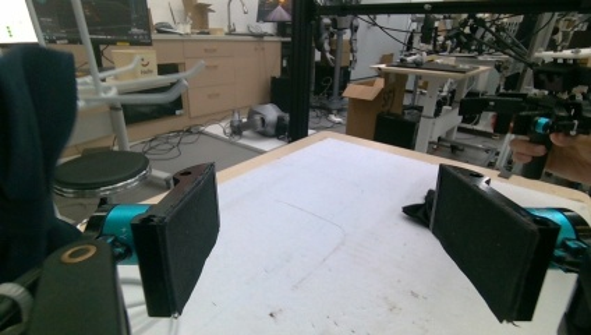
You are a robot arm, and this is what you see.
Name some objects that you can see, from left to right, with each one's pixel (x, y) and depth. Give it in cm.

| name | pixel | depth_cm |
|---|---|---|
| black cloth | [38, 87] | 10.8 |
| black round stool | [101, 175] | 101.9 |
| computer monitor | [126, 23] | 163.6 |
| cardboard box | [147, 67] | 143.4 |
| wooden workbench | [315, 236] | 38.9 |
| cardboard box | [365, 99] | 230.3 |

